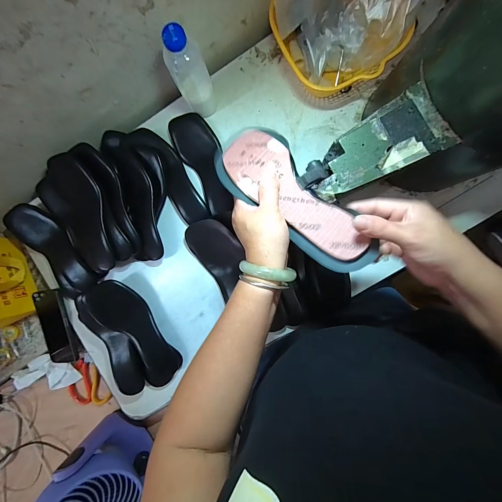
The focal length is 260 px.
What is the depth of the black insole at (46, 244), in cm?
51.7
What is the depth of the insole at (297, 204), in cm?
31.8
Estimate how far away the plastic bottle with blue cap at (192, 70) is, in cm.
42.6
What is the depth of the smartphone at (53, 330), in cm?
55.0
